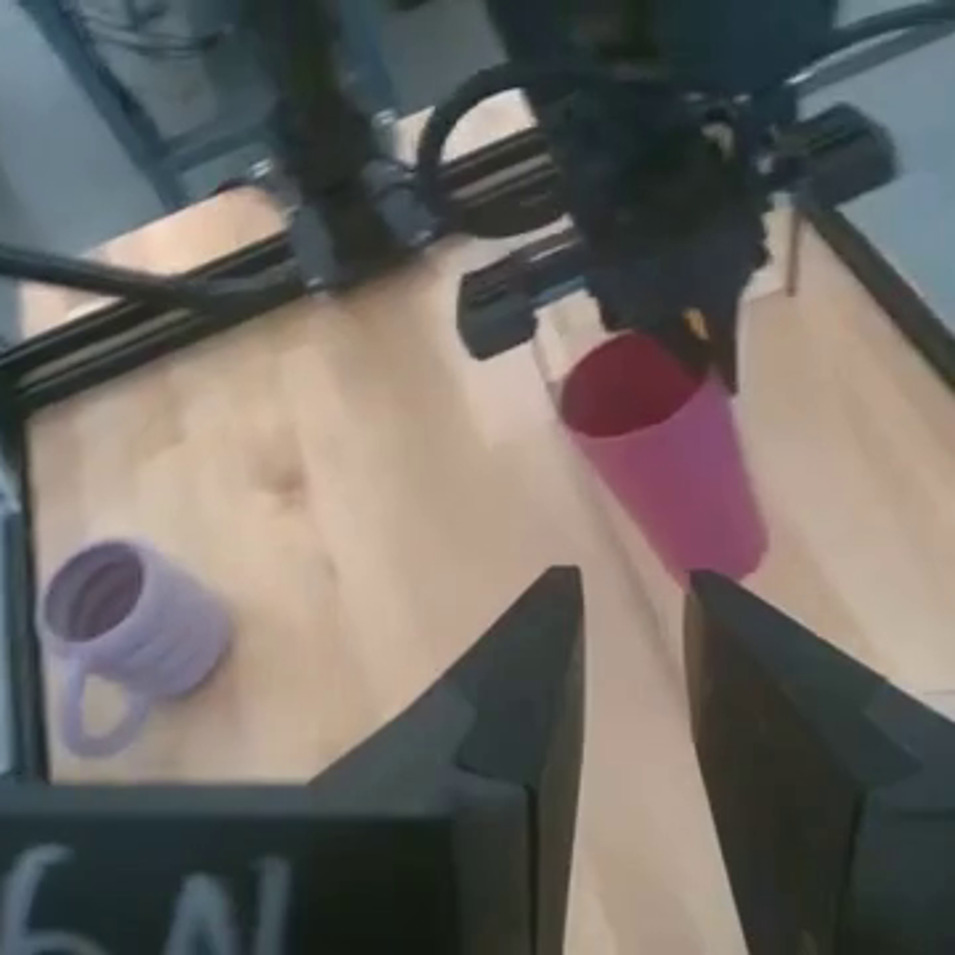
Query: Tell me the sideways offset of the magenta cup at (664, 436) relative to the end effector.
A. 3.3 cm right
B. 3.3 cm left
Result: A
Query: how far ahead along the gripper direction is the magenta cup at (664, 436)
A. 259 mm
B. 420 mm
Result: A
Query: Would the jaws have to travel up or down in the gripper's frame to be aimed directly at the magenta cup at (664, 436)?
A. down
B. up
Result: A
